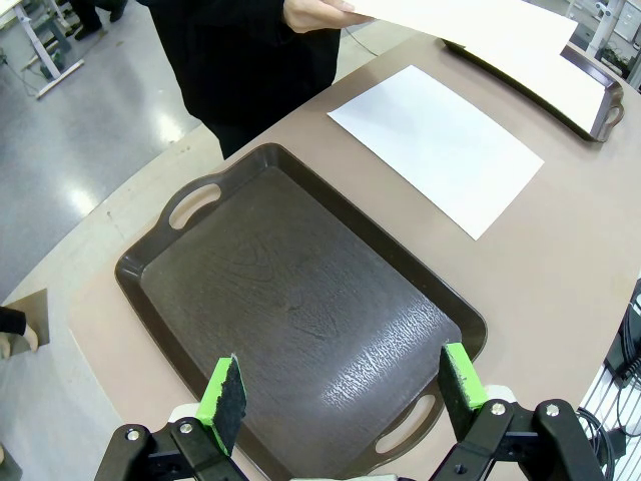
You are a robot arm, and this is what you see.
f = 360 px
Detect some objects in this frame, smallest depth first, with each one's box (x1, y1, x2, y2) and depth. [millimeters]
- dark brown serving tray: [116, 144, 487, 481], 383 mm
- dark brown serving tray: [444, 40, 625, 142], 526 mm

